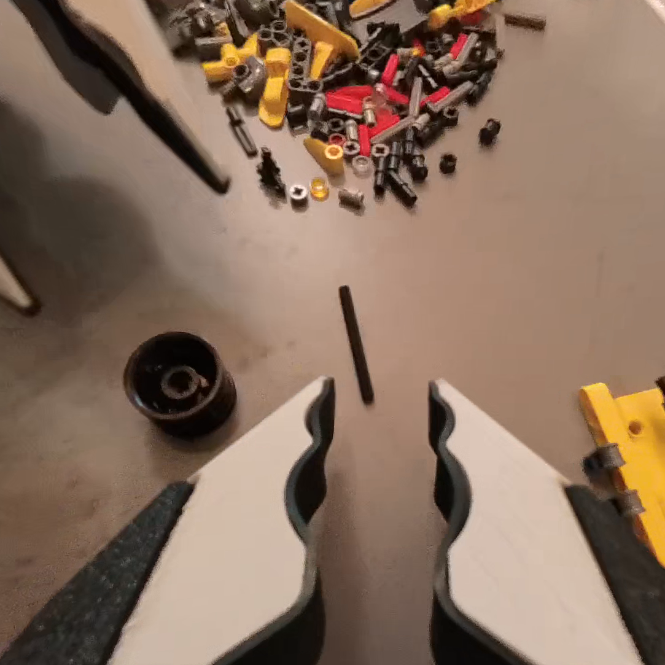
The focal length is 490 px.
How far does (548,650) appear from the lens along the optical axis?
5.5 cm

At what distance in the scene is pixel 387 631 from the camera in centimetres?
13.7

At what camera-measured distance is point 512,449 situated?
97 millimetres

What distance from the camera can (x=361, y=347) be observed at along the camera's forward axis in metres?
0.183

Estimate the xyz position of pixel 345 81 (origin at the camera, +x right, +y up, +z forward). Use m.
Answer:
(0.009, 0.107, 0.251)

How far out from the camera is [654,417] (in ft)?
0.523

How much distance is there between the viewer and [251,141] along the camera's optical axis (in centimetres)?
23.5

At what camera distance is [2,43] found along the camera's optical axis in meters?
0.272

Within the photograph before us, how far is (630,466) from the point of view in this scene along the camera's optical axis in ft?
0.495

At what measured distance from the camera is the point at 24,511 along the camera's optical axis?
0.534ft
